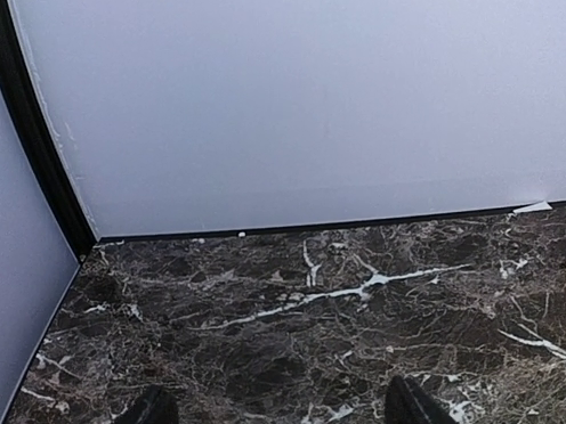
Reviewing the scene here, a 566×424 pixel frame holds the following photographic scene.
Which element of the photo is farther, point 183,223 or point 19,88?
point 183,223

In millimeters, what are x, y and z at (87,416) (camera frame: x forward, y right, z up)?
(282, -169, -181)

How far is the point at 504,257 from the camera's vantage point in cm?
37.9

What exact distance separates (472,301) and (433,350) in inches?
2.82

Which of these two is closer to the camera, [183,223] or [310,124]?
[310,124]

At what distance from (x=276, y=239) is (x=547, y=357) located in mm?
315

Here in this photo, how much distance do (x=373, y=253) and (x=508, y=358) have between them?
18.2cm

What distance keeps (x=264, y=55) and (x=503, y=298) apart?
34.1 centimetres

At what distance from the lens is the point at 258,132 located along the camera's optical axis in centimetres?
42.5

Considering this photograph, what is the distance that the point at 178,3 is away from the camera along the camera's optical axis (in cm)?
34.6

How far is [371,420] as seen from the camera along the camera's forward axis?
0.265m

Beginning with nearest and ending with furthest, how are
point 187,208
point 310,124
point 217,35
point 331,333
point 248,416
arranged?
point 248,416, point 331,333, point 217,35, point 310,124, point 187,208

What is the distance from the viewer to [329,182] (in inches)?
18.04

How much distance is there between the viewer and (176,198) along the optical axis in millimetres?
480

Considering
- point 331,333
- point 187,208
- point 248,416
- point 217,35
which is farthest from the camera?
point 187,208

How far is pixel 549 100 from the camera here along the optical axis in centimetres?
38.1

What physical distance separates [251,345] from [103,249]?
0.850ft

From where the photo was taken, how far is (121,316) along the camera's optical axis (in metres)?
0.378

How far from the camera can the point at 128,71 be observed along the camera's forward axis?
1.273 ft

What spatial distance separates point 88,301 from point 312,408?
0.275 metres

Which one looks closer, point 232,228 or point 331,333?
point 331,333

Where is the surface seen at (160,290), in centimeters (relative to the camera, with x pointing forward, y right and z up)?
(40.6, -13.3, -8.6)

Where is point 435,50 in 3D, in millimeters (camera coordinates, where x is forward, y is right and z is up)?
(363, 160, 166)
